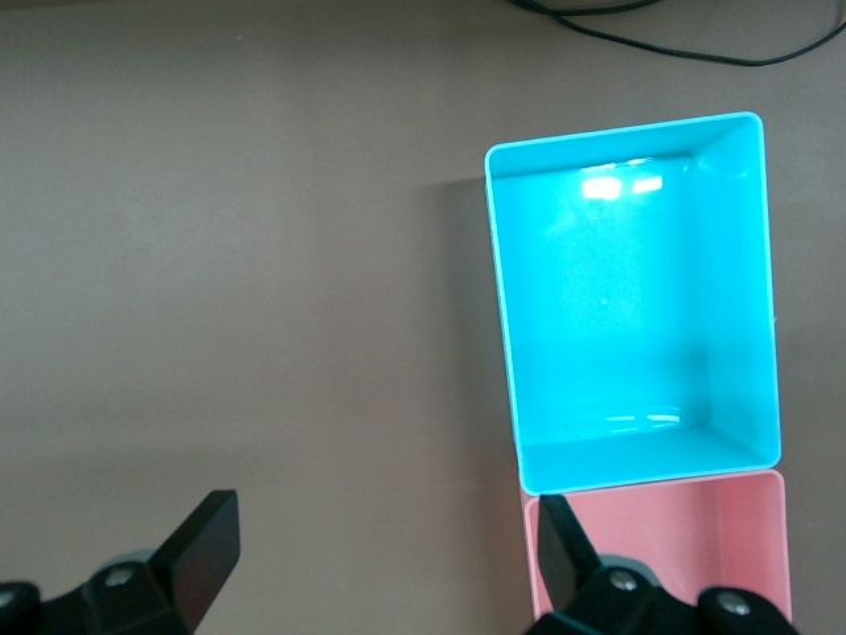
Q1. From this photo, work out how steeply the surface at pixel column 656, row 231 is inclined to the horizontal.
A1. around 0°

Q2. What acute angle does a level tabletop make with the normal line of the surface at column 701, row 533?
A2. around 89°

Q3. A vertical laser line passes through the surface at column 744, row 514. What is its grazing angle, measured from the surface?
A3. around 12°

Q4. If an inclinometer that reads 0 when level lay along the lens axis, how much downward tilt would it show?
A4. around 84°

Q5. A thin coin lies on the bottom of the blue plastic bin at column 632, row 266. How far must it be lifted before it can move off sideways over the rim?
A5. around 10cm

